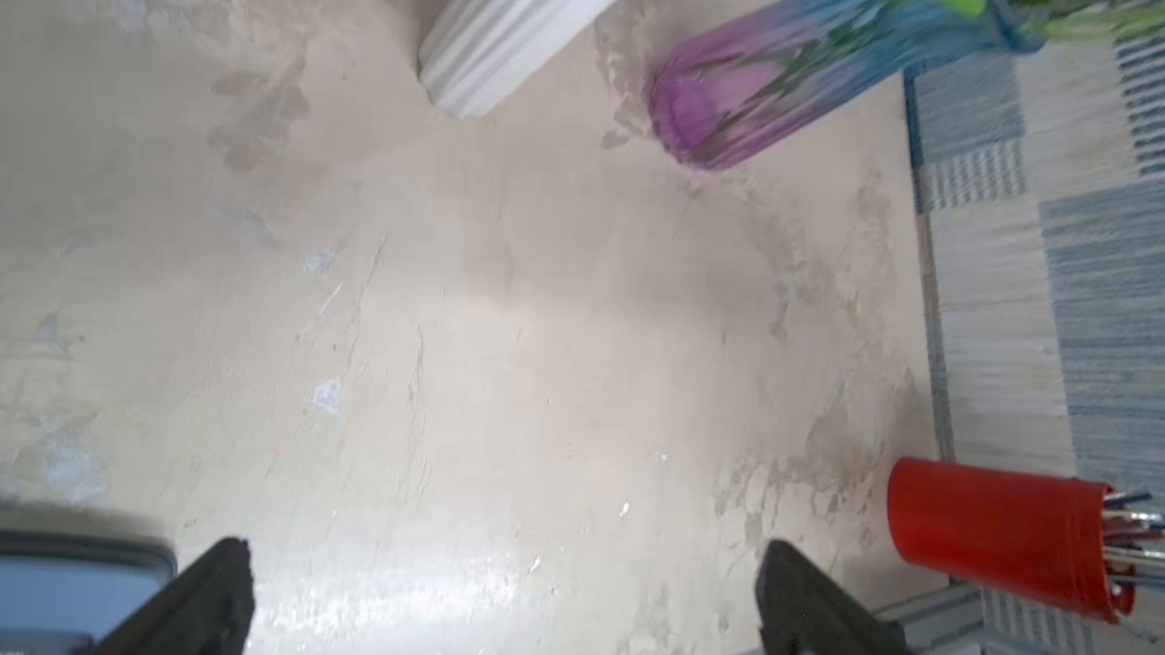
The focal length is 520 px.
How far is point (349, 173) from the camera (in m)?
0.30
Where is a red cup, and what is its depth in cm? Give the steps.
Pixel: (995, 537)
Edge pixels: (998, 590), (1030, 474)
Span in pixels = sqrt((1030 - 998)^2 + (590 - 474)^2) = 120 px
True span ≈ 10.7 cm
Depth = focal length * true span / span in pixels = 520 * 10.7 / 120 = 46.4 cm
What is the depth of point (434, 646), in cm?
29.0
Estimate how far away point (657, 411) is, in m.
0.40
